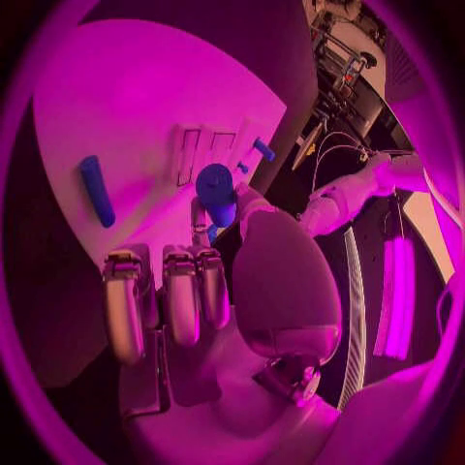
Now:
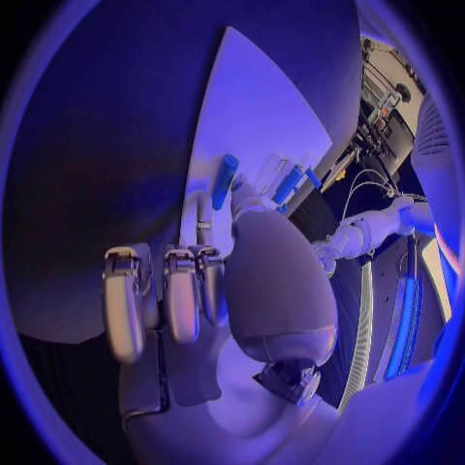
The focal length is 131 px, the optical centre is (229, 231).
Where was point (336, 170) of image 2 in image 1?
[305, 144]
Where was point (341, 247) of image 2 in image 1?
[313, 224]
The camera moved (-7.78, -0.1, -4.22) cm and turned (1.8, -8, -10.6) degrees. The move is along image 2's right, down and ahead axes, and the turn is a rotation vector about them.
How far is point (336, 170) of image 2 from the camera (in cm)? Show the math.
Match in image 1: (305, 144)
Lens distortion: too large to triangulate
Depth: about 119.2 cm
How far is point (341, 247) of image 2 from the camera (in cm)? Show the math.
Match in image 1: (313, 224)
Lens distortion: too large to triangulate
Depth: about 32.3 cm
